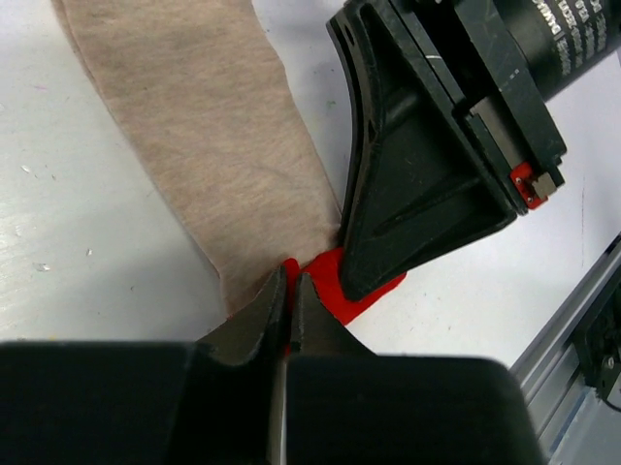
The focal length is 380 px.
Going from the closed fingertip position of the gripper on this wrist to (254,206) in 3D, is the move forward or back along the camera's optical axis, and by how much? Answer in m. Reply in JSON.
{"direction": "forward", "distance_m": 0.021}

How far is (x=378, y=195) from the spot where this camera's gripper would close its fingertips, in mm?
48

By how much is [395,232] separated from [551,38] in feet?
0.281

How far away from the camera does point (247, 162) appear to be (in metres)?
0.170

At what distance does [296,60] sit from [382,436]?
0.651ft

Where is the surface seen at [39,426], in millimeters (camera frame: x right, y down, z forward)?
(-21, 15, 30)

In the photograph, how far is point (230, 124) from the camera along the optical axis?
0.168 m

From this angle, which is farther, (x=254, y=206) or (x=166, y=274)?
(x=254, y=206)

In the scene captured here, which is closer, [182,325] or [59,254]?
[59,254]

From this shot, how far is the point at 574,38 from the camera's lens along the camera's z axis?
0.406 feet

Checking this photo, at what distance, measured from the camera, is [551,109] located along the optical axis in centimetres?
36.4

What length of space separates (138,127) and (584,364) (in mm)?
394

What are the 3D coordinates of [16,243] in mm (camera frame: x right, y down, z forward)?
(-96, 3, 123)

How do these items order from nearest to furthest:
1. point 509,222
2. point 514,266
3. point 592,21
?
point 592,21, point 509,222, point 514,266

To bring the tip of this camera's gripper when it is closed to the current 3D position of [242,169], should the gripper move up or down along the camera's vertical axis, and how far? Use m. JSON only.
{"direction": "up", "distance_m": 0.047}

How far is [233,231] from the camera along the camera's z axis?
0.540ft

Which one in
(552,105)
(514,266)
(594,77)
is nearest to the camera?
(514,266)

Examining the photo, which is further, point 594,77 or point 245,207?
point 594,77

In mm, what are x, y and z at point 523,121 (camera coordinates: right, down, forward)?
(70, -37, 123)

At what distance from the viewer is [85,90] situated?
13.9 cm

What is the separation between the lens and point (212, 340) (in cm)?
8.0

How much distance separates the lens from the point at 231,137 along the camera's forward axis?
0.168 meters

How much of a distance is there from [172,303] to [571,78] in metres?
0.171

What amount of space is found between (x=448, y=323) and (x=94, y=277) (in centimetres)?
20.3

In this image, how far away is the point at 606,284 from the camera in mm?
384

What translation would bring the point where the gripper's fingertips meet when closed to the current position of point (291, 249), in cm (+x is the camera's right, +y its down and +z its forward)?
(-0.2, -1.1, 2.6)

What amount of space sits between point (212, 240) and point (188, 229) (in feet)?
0.035
